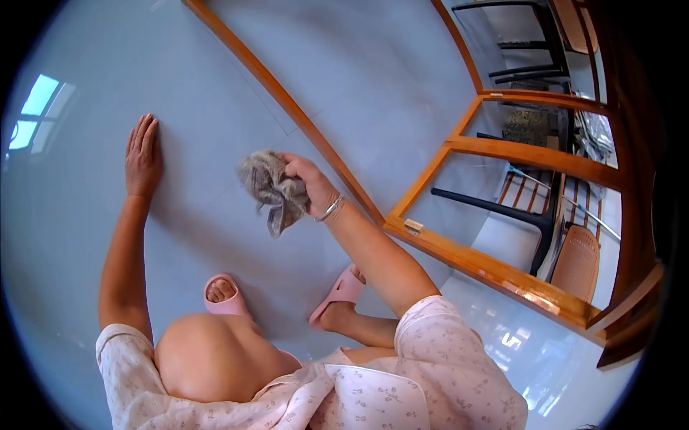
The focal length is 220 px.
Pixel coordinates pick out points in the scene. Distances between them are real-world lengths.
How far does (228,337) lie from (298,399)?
100 millimetres

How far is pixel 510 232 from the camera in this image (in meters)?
0.894

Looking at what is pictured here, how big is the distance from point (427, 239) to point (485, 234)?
0.763 m

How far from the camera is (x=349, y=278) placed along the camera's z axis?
59.9 cm

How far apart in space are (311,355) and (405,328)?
0.479 m

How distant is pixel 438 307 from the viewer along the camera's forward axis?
0.863 feet

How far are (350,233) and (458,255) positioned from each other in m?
0.249

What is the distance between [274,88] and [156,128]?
0.250 metres

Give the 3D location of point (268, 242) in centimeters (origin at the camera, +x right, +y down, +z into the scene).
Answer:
(-15.6, 7.4, 50.6)

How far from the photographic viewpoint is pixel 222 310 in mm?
418

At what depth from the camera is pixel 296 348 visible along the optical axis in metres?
0.567

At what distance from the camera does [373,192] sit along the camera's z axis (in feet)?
4.129

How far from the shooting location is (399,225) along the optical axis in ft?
1.879

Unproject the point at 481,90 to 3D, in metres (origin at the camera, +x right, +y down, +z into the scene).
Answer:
(0.675, -0.559, 0.737)

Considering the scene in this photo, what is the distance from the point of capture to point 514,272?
0.982 feet

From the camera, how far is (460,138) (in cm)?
66.2

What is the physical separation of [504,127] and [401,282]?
4.352 ft

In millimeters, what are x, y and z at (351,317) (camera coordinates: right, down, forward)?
(46, 278, 533)
